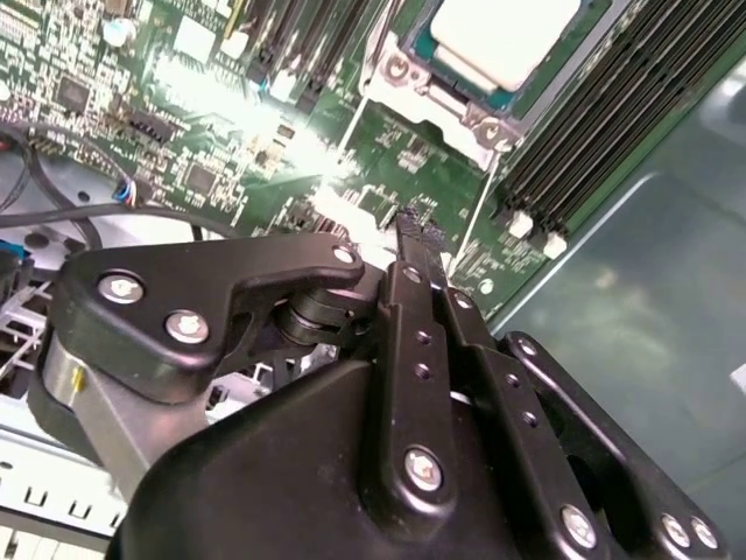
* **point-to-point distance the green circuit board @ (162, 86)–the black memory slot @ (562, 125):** 16.6 cm.
